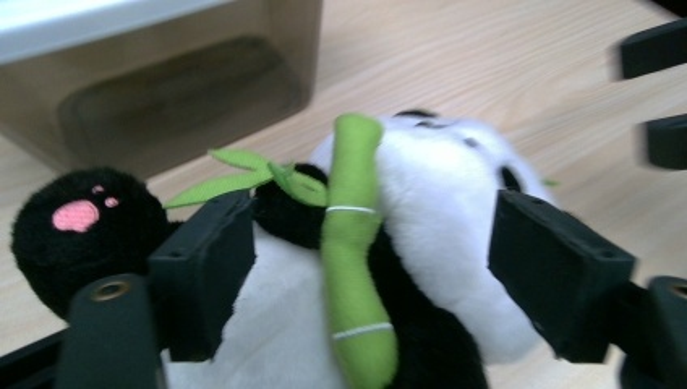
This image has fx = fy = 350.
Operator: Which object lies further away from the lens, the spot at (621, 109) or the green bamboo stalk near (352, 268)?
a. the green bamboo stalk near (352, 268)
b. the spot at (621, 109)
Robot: b. the spot at (621, 109)
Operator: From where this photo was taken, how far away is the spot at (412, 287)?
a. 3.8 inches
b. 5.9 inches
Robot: b. 5.9 inches
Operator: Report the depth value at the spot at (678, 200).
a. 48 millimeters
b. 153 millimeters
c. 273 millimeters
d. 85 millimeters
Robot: c. 273 millimeters
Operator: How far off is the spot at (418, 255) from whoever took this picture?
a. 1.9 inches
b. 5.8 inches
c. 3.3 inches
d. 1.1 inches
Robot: b. 5.8 inches
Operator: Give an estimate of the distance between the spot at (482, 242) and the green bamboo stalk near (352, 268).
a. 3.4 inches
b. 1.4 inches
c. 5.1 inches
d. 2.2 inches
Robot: d. 2.2 inches
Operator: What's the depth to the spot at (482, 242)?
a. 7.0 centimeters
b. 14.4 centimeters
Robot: b. 14.4 centimeters
